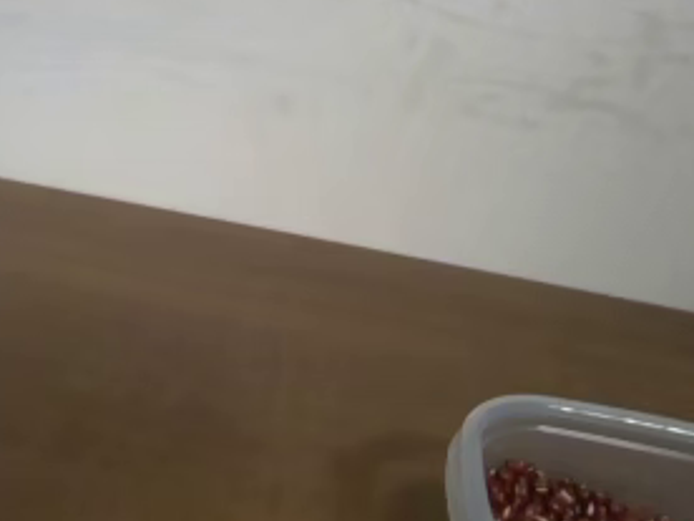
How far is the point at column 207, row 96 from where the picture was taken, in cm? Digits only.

59.9

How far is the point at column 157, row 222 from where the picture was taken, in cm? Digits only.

61.3

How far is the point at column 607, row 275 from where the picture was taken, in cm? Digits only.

63.8

